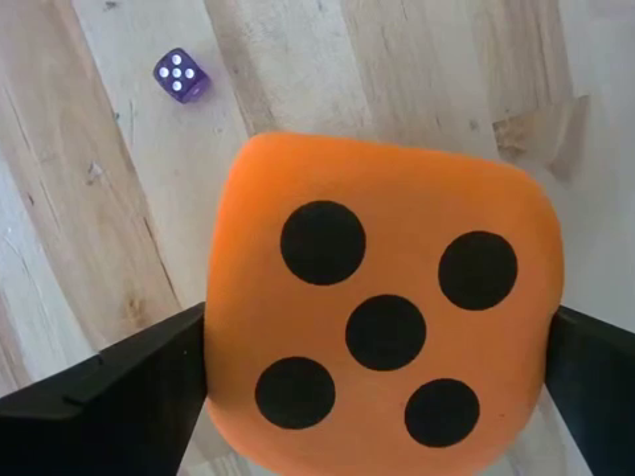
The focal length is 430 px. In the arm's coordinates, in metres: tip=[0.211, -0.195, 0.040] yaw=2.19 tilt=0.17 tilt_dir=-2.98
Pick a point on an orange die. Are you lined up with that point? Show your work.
Orange die: pixel (382, 336)
Where the gripper would land: (377, 316)
Offset right in the picture: about -0.002 m
Offset up in the picture: about 0.002 m
Picture right, in the arm's axes = (cos(yaw), sin(yaw)) = (cos(2.19), sin(2.19)) = (-0.580, 0.814)
Picture up, in the arm's axes = (-sin(yaw), cos(yaw)) = (-0.814, -0.580)
Move = offset right * picture right + offset up * picture up = -0.002 * (-0.580, 0.814) + 0.002 * (-0.814, -0.580) = (0.000, -0.003) m
Target = tip + move = (0.211, -0.195) + (0.000, -0.003) = (0.211, -0.198) m
Distance to move = sqrt(0.000^2 + (-0.003)^2) = 0.003 m
Lined up (within 0.02 m)? 0.003 < 0.02, so yes
